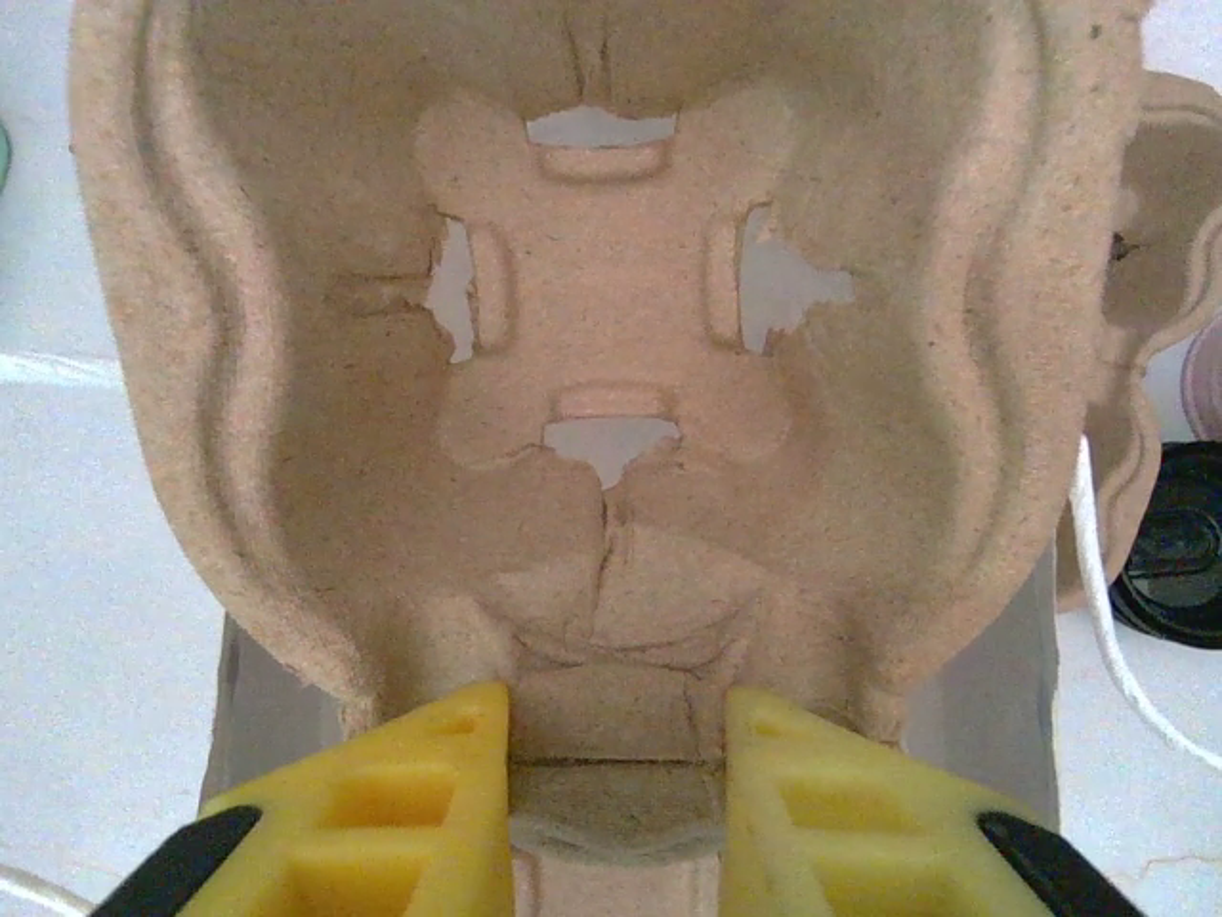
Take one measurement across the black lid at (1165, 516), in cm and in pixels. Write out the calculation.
True size ≈ 8.5 cm
Edge pixels: (1165, 446), (1165, 639)
Apparent size = 639 − 446 = 193 px
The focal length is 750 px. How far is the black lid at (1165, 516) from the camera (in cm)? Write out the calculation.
Depth = focal length × true size ÷ apparent size = 750 × 8.5 ÷ 193 = 33.0 cm
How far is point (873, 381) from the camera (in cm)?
9.4
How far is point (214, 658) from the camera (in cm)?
37.7
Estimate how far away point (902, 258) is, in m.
0.09
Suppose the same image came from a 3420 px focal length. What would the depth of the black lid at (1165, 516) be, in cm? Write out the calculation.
Depth = focal length × true size ÷ apparent size = 3420 × 8.5 ÷ 193 = 150.6 cm
